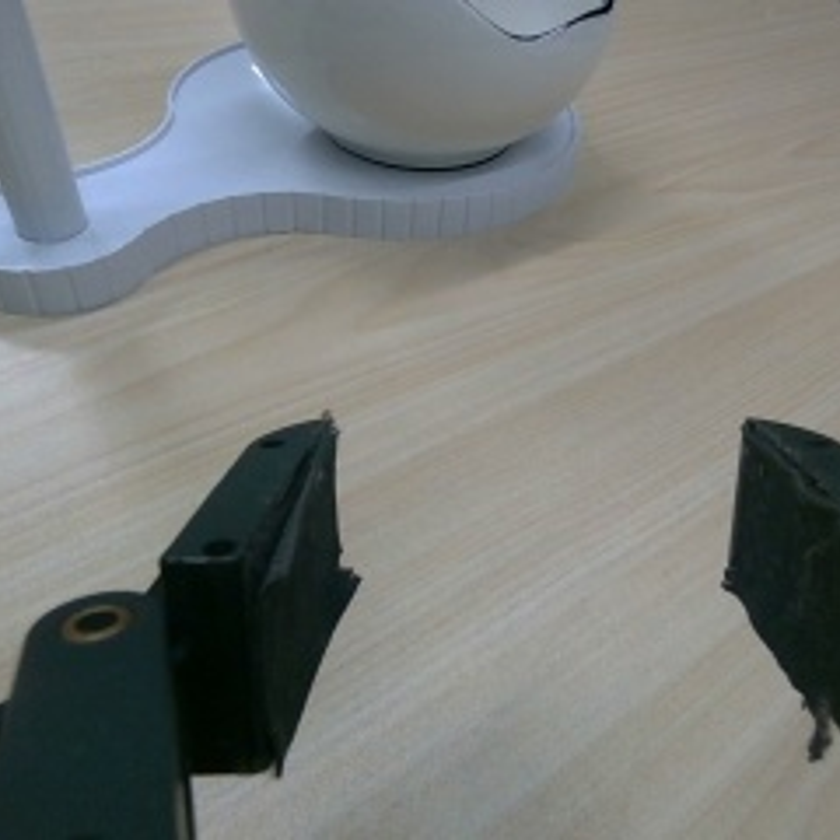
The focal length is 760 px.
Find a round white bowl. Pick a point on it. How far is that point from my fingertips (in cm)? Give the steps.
Where the fingertips would meet: pixel (540, 470), depth: about 11.4 cm
Round white bowl: pixel (428, 78), depth: about 23.0 cm
Forward = object depth - fingertip depth = 23.0 - 11.4 = 11.6 cm
Right of the fingertips: about -2.4 cm
Down from the fingertips: about -11.1 cm
Total distance = sqrt(forward^2 + right^2 + down^2) = sqrt(11.6^2 + (-2.4)^2 + (-11.1)^2) = 16.2 cm
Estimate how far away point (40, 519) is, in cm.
17.0
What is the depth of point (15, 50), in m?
0.191
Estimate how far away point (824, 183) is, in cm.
34.2
